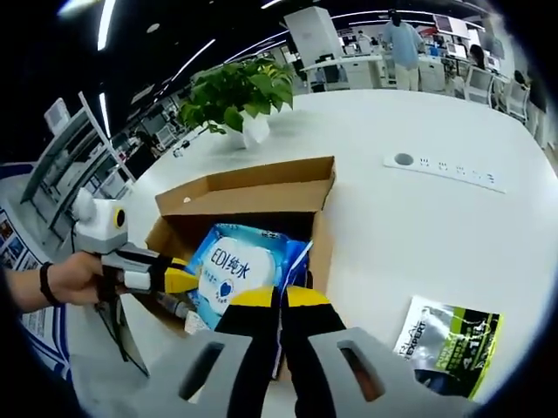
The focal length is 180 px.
What's the camera depth reading for the spot at (308,155)? No need to be exact. Tell me briefly. Answer: Roughly 0.42m from the viewpoint.
Hey, which is nearer the camera, the spot at (161,334) or the spot at (174,272)? Tell me briefly. Answer: The spot at (174,272) sits closer.
From the camera's point of view, which is nearer: the spot at (161,327) or the spot at (287,88)? Tell me briefly. Answer: That would be the spot at (161,327).
Length of the straight line joining the spot at (308,155) and the spot at (416,194)? No need to be exact. Tell me briefly. Answer: I'd say 0.26m.
Depth of the spot at (135,125) from the viewer? No need to be exact. Tell me briefly. Answer: Its depth is about 4.14m.
How much distance separates the camera from the spot at (416,194)? No need to be exact. Tell me briefly. Answer: 0.24m, roughly.
